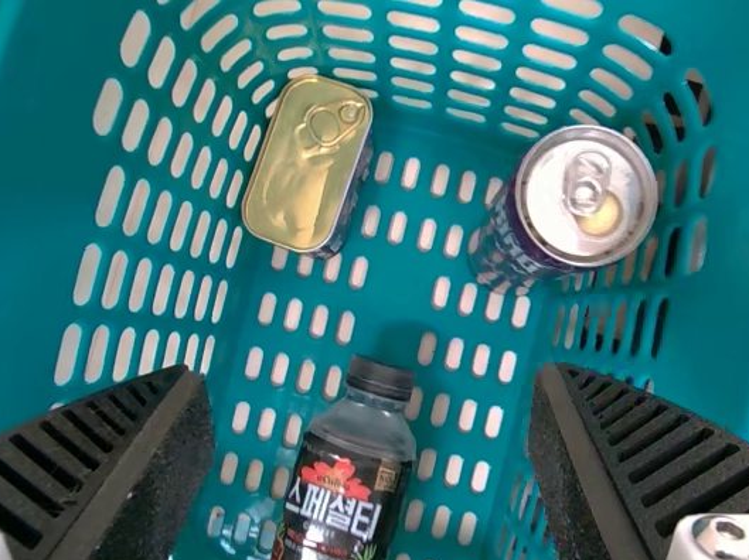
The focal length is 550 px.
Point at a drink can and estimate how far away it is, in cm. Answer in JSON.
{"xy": [584, 197], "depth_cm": 21.4}
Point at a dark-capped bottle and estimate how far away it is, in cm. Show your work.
Position in the image: (334, 532)
Endpoints: (287, 491), (397, 523)
Apparent size = sqrt((397 - 287)**2 + (523 - 491)**2) = 115 px
True size ~ 6.4 cm
Depth = focal length * true size / apparent size = 550 * 6.4 / 115 = 30.6 cm
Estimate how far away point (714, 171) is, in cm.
20.5
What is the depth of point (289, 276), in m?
0.369
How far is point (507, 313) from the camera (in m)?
0.366
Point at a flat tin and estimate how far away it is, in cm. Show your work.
Position in the image: (306, 164)
Endpoints: (284, 247), (337, 80)
Apparent size = sqrt((337 - 284)**2 + (247 - 80)**2) = 175 px
True size ~ 10.3 cm
Depth = focal length * true size / apparent size = 550 * 10.3 / 175 = 32.4 cm
